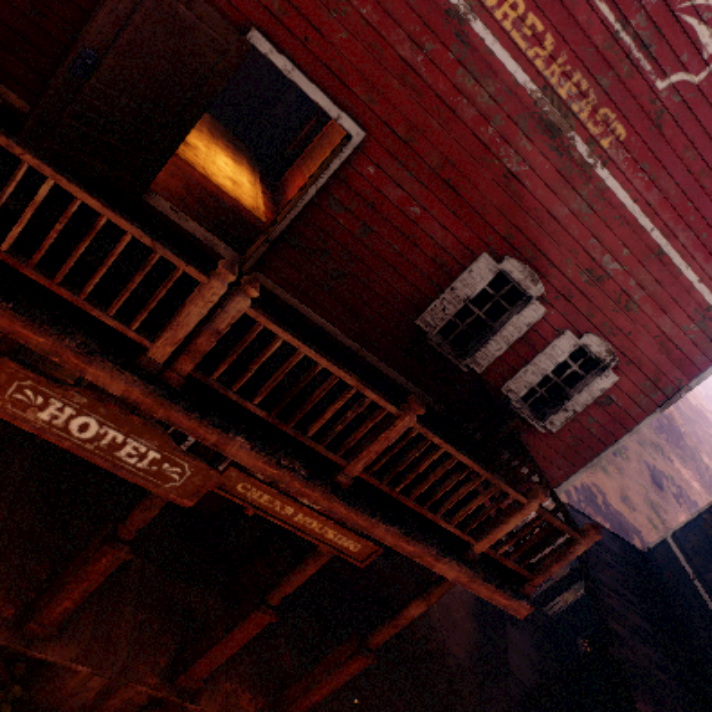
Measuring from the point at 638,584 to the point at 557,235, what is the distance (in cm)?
1031

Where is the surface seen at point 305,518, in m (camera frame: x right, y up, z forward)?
(-0.50, -1.52, 5.58)

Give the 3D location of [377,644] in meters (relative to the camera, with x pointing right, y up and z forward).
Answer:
(0.24, -3.66, 7.73)

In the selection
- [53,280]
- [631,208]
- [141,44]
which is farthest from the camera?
[631,208]

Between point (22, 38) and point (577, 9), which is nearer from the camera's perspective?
point (22, 38)

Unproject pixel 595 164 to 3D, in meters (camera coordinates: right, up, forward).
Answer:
(3.13, 2.54, 7.67)

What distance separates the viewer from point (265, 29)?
6056 millimetres

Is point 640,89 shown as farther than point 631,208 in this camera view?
No

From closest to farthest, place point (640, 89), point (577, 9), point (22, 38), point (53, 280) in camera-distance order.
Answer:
1. point (53, 280)
2. point (22, 38)
3. point (577, 9)
4. point (640, 89)

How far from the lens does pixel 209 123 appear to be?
42.9 feet

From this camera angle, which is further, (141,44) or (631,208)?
(631,208)

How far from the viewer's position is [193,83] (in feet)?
19.4

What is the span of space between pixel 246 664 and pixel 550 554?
456 centimetres

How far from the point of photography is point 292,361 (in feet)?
15.6

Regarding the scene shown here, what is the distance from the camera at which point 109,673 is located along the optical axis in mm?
6787

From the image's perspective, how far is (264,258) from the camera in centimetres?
749

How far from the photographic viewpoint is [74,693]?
6.86 metres

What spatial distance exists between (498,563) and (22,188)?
6409 millimetres

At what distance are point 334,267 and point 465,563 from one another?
3934mm

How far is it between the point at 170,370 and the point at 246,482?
4.32 feet

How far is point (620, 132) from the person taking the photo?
296 inches

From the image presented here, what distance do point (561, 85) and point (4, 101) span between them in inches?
256

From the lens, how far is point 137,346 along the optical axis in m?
4.61
